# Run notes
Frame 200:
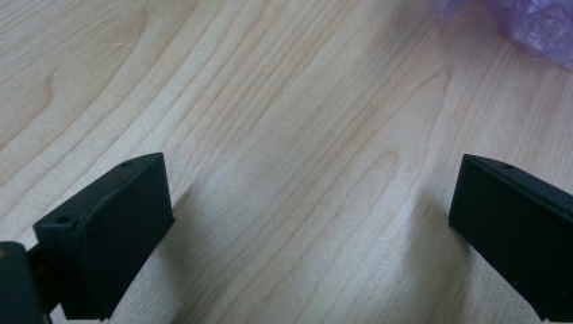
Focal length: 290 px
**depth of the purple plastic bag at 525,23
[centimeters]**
around 13.3 centimetres

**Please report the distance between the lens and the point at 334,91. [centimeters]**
around 12.2 centimetres

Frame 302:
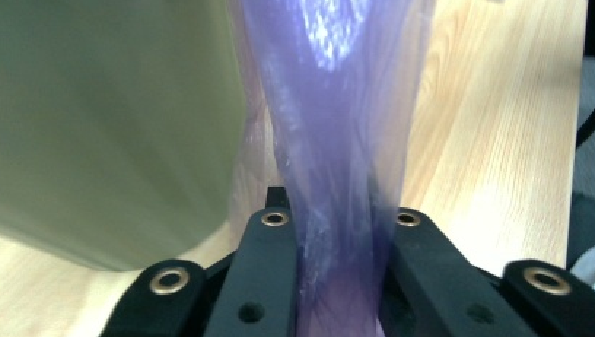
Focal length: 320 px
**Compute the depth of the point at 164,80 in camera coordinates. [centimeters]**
around 13.0 centimetres

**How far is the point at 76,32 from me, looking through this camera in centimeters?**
around 9.9 centimetres

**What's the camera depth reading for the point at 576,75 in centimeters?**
around 27.4 centimetres

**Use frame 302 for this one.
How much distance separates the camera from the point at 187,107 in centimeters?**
around 14.6 centimetres

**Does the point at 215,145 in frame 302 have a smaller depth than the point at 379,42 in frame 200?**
no

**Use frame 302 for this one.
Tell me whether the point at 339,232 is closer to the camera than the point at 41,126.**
yes

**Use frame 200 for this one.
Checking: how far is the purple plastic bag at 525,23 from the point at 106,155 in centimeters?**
around 18.8 centimetres

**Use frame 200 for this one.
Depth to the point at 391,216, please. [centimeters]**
around 10.0 centimetres

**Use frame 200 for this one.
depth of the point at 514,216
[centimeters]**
around 6.8 centimetres

